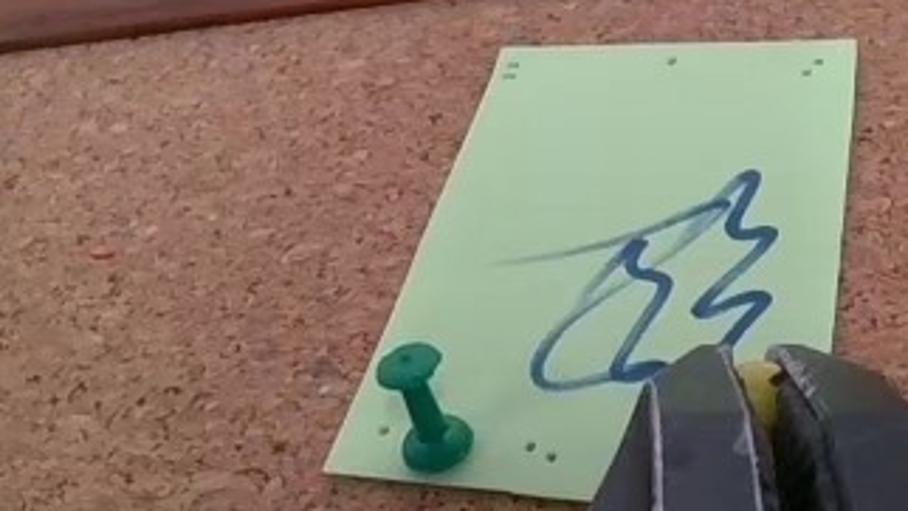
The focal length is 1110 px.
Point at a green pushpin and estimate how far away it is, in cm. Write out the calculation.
Pixel: (432, 419)
Opposite edges: (404, 346), (446, 469)
Size in the image = sqrt((446 - 404)**2 + (469 - 346)**2) = 130 px
Physical size ~ 1.5 cm
Depth = focal length * physical size / size in the image = 1110 * 1.5 / 130 = 12.8 cm
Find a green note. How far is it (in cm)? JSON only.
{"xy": [638, 247], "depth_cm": 14.2}
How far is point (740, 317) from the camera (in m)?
0.131
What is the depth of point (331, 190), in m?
0.159
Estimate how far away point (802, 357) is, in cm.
9.8
